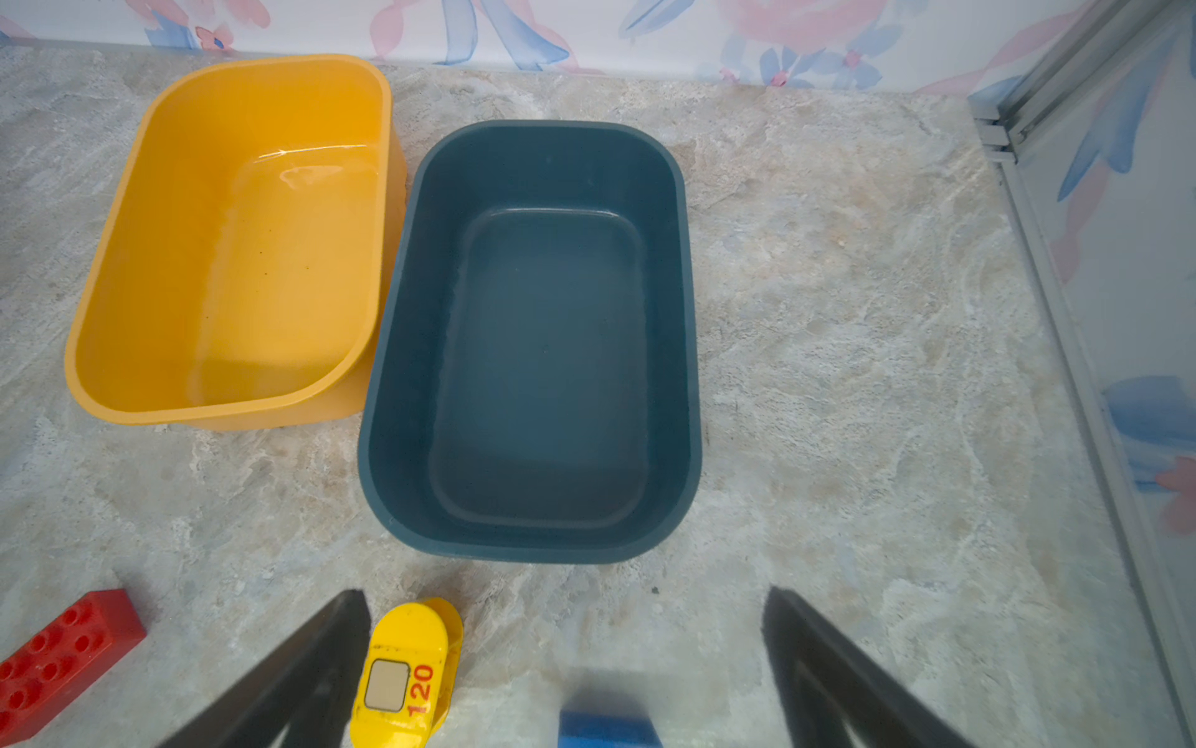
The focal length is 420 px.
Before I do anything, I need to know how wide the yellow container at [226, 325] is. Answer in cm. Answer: 17.4
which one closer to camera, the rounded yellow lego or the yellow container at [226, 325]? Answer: rounded yellow lego
